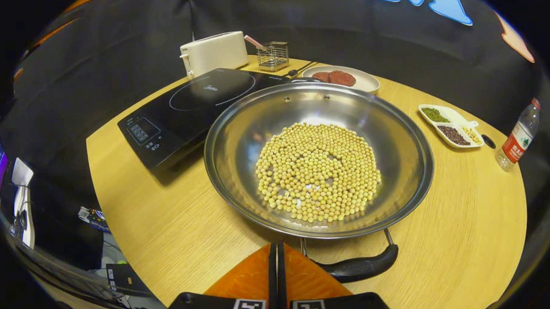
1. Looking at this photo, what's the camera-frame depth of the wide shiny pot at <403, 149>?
~219 mm
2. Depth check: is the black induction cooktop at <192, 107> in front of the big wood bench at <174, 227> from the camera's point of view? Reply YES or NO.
NO
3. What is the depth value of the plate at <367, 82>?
~486 mm
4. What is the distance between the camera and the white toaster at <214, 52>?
~505 mm
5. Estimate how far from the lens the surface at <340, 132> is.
~286 mm
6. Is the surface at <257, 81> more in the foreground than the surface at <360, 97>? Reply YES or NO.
NO
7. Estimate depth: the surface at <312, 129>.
~298 mm
